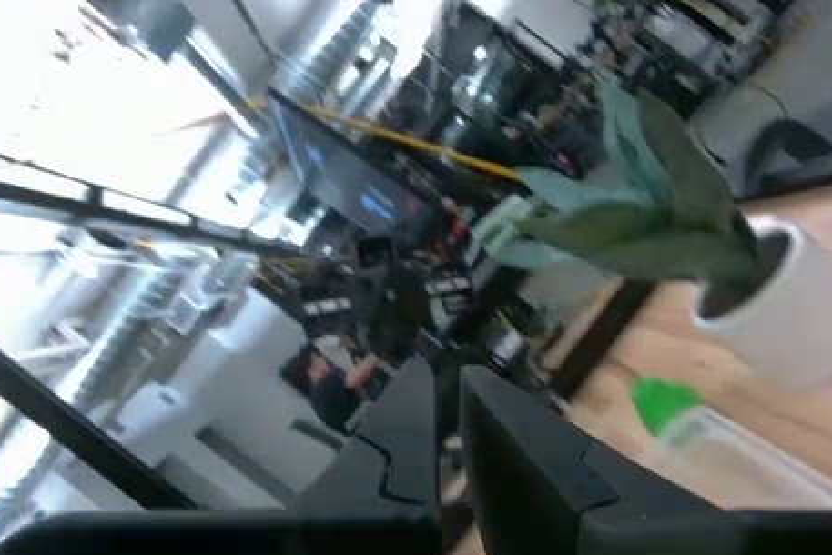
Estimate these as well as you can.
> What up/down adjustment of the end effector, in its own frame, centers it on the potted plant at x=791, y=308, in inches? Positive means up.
-3.4
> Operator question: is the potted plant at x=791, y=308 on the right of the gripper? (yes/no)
Yes.
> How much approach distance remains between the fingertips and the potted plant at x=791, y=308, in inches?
9.8
